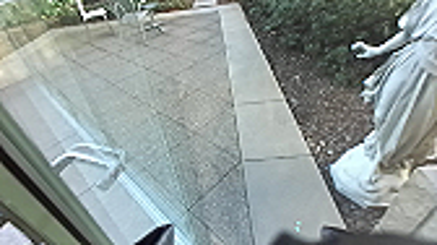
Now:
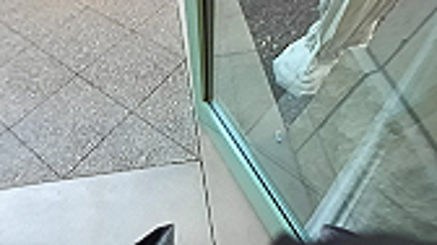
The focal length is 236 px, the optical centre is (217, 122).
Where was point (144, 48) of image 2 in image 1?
[204, 149]
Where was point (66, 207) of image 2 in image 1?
out of view
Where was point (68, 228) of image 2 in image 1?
out of view
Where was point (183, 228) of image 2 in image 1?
out of view
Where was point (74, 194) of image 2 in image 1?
out of view
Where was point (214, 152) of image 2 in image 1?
out of view
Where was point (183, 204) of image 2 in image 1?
out of view
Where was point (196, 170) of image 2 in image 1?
out of view
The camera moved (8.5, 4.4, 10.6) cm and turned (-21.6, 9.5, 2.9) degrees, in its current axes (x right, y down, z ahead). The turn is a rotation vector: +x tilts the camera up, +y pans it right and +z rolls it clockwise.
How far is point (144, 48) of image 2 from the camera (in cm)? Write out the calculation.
Match in image 1: (204, 149)
Lens distortion: small
Without the rotation = (204, 149) rotated by (21.6, -9.5, -2.9) degrees = (162, 60)
Parallax in x = 162 - 144 = 18 px
Pixels from centre = 162 - 217 = -55 px
Depth = (focal length · move right - pixels from centre · move ahead) / parallax = (236 · 8.5 - (-55) · 10.6) / 18 = (2006 - (-583)) / 18 = 2589 / 18 = 143.8 cm
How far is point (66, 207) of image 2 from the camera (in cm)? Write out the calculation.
Match in image 1: out of view, so can't triangulate
Depth ≈ 105.3 cm
